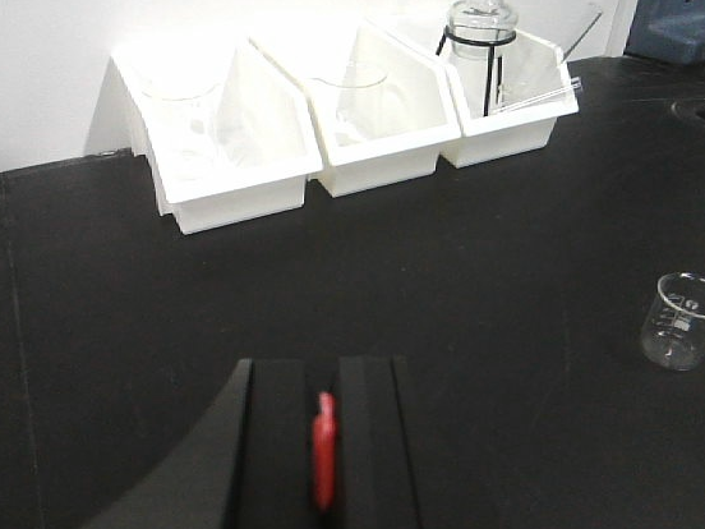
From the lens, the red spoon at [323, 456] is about 0.091 metres away.
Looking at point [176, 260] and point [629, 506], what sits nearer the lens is point [629, 506].
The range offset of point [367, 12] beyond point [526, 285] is 0.229 metres.
